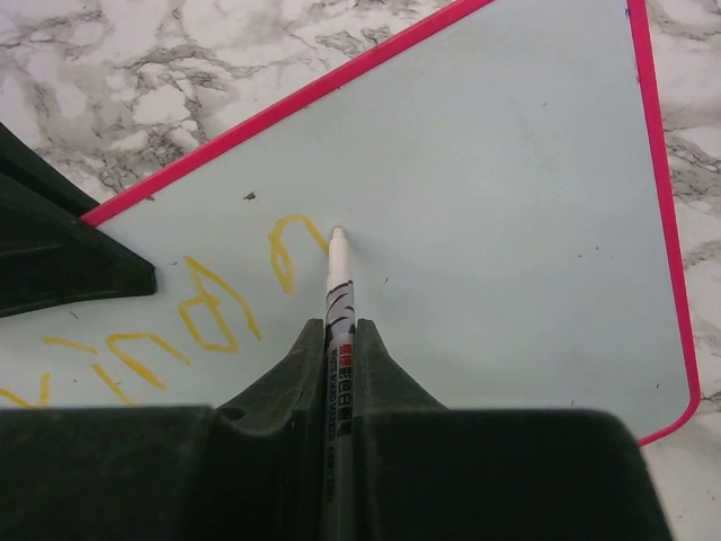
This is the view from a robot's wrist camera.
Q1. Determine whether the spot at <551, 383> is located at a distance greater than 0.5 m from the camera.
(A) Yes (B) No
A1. B

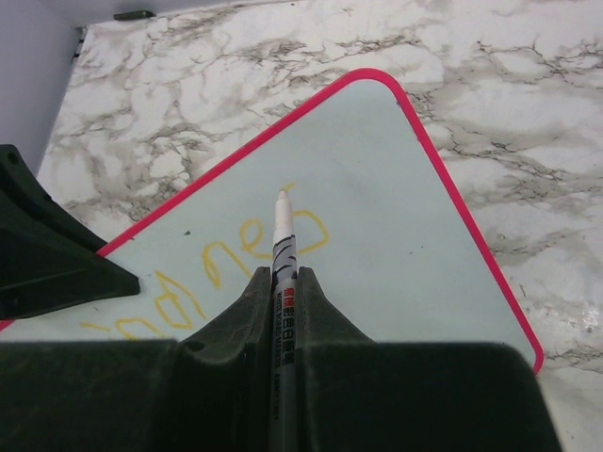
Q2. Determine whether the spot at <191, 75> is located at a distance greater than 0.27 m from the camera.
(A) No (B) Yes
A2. B

